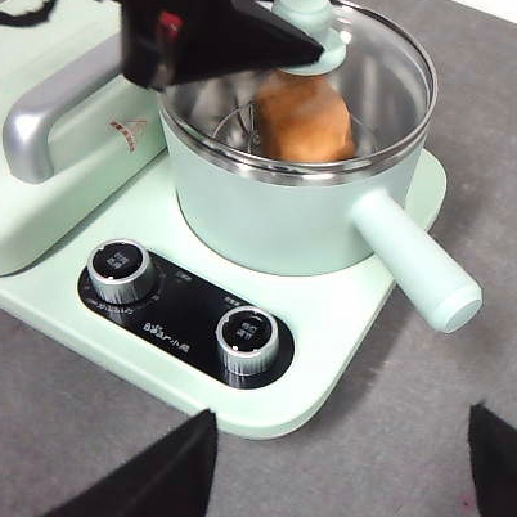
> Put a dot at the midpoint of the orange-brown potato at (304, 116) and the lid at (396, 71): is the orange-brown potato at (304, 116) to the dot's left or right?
left
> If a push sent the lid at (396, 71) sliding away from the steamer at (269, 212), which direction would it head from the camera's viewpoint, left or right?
right
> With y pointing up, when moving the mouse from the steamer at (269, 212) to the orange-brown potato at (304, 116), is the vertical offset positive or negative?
positive
